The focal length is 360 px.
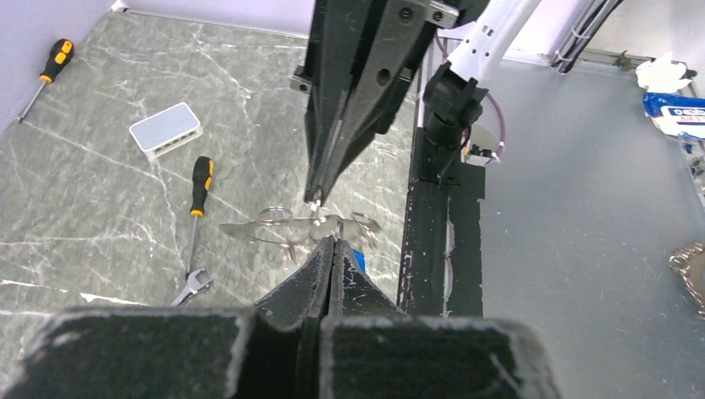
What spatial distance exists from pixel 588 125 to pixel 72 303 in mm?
906

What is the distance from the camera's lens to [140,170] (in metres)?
0.590

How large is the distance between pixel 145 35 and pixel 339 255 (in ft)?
2.809

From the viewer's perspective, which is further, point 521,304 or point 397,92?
point 521,304

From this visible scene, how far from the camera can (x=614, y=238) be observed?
1.866 ft

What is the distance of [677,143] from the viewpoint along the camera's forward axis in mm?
678

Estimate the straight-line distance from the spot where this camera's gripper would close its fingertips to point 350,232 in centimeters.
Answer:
38.2

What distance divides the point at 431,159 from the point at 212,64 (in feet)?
1.571

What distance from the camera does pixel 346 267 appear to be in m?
0.107

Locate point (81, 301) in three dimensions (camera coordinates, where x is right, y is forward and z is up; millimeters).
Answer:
(-369, 483, -136)

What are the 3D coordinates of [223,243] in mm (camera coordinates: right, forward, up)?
(-192, 535, -62)

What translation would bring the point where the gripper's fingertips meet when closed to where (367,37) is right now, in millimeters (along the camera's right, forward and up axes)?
(14, 45, 107)

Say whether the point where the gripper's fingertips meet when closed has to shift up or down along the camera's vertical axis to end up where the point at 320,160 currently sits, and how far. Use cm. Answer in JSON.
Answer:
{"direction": "up", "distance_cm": 4.1}

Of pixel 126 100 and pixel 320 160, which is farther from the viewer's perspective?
pixel 126 100

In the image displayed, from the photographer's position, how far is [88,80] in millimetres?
685

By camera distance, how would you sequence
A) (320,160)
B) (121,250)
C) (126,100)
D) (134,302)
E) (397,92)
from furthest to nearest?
(126,100) > (121,250) > (134,302) > (397,92) > (320,160)

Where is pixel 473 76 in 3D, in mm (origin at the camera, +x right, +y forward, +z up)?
(170, 499, 176)

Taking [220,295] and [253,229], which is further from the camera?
[253,229]

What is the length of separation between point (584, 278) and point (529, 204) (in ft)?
0.447

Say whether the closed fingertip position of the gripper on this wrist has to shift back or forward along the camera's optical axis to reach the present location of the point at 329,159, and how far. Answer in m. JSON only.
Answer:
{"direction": "forward", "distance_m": 0.058}

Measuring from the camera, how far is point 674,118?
0.691 meters

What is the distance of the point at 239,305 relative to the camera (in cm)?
49.1

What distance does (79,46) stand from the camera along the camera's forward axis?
72.8 cm

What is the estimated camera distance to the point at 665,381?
467 mm

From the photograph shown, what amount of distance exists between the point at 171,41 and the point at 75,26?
187mm

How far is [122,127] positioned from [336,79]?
0.593 meters

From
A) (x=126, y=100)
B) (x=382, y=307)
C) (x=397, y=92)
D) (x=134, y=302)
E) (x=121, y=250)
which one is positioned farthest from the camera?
(x=126, y=100)
